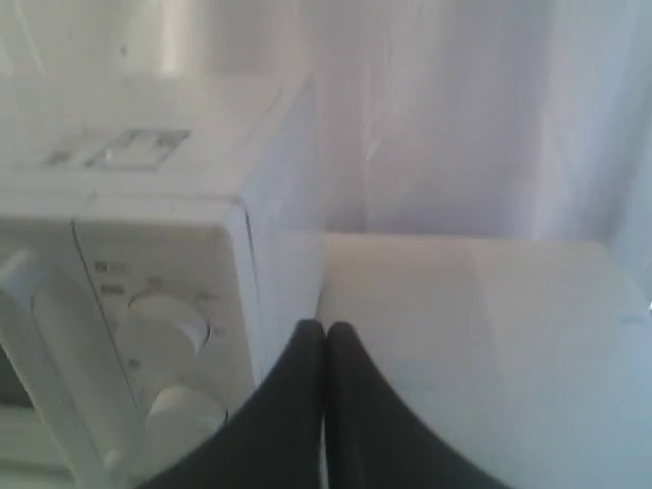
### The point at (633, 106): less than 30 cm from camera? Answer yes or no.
No

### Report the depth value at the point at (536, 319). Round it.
~51 cm

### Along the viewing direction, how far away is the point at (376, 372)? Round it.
~9 cm

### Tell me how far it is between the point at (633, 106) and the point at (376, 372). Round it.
~60 cm

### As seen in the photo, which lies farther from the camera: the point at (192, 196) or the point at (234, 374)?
The point at (234, 374)

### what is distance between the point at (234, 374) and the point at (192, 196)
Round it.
~11 cm

